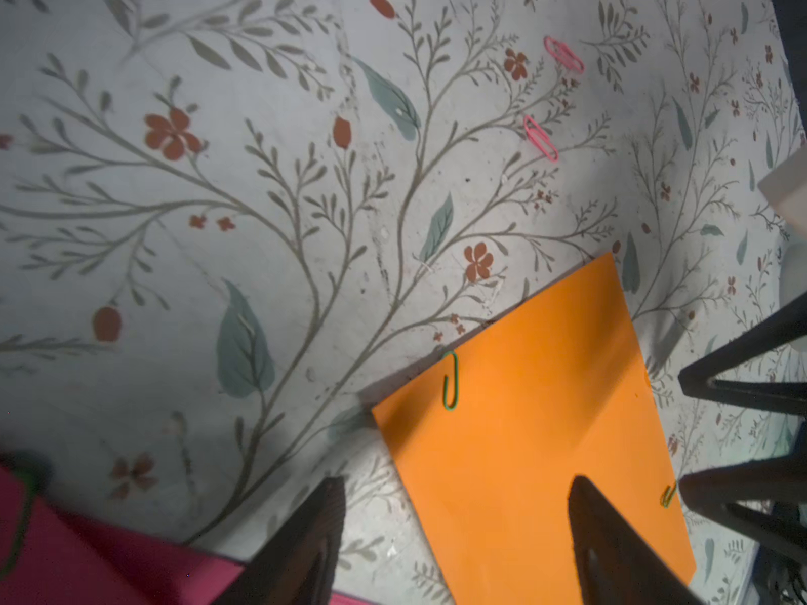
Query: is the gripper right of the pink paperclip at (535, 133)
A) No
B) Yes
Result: A
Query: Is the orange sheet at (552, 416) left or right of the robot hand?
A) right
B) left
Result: A
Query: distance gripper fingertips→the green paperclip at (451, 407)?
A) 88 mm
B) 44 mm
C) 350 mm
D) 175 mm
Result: B
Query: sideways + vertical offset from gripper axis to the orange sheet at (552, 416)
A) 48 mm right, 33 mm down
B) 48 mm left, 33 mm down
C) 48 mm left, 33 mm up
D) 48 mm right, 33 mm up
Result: A
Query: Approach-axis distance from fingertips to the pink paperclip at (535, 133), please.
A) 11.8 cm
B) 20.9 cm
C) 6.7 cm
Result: A
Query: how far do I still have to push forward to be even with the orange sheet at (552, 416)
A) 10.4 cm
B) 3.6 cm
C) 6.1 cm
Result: C
